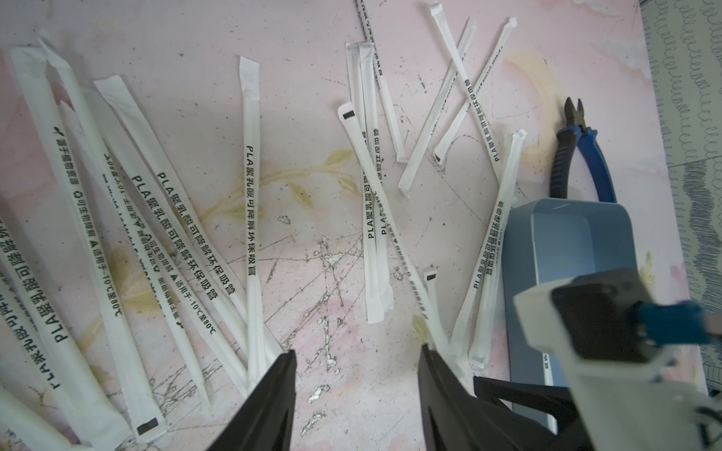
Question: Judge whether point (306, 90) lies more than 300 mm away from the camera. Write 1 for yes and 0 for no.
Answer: 0

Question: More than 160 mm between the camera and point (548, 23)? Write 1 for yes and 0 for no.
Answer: 1

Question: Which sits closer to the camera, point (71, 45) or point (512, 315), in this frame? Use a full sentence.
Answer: Out of point (71, 45) and point (512, 315), closest to the camera is point (71, 45).

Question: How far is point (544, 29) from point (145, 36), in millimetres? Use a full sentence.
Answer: distance from point (544, 29) to point (145, 36) is roughly 475 mm

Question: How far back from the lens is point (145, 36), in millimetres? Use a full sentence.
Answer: From the look of it, point (145, 36) is 184 mm from the camera.

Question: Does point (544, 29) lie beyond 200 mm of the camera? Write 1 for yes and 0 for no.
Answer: 1

